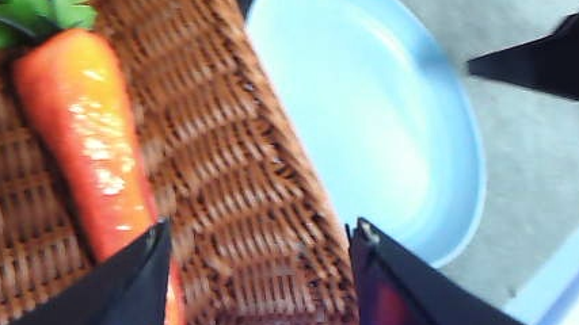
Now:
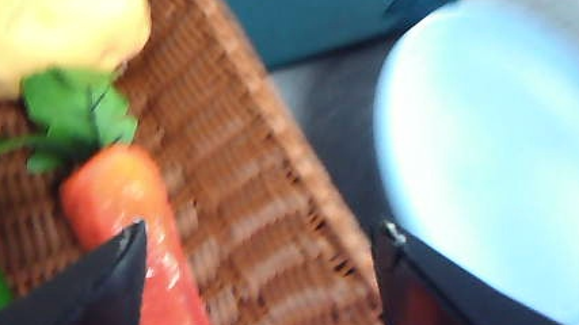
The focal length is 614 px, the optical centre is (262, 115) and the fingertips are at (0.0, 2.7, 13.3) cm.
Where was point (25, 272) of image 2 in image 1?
out of view
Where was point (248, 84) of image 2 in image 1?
out of view
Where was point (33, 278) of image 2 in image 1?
out of view
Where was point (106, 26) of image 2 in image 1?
out of view
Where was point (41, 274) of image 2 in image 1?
out of view
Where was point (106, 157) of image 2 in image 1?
[67, 39]
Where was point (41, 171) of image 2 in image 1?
out of view
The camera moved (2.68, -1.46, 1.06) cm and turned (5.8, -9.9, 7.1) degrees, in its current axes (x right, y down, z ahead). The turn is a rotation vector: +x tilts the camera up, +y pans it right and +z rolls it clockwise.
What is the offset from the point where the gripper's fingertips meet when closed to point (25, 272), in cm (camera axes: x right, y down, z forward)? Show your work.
Same point in image 1: out of view, so can't triangulate
Depth ≈ 24.6 cm
Right of the camera = (x - centre x) * depth / focal length = (25 - 262) * 24.6 / 614 = -9.5 cm
Down from the camera = (y - centre y) * depth / focal length = (272 - 115) * 24.6 / 614 = 6.3 cm
Offset = (right, down, depth) - fingertips = (-9.5, 6.3, 24.6) - (0.0, 2.7, 13.3) = (-9.5, 3.6, 11.3) cm
Would the fingertips close on that exact spot? no
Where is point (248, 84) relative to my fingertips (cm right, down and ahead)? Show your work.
Same point in image 1: out of view, so can't triangulate
Depth ≈ 27.7 cm
Right of the camera = (x - centre x) * depth / focal length = (248 - 262) * 27.7 / 614 = -0.6 cm
Down from the camera = (y - centre y) * depth / focal length = (84 - 115) * 27.7 / 614 = -1.4 cm
Offset = (right, down, depth) - fingertips = (-0.6, -1.4, 27.7) - (0.0, 2.7, 13.3) = (-0.6, -4.1, 14.4) cm
Would the fingertips close on that exact spot? no
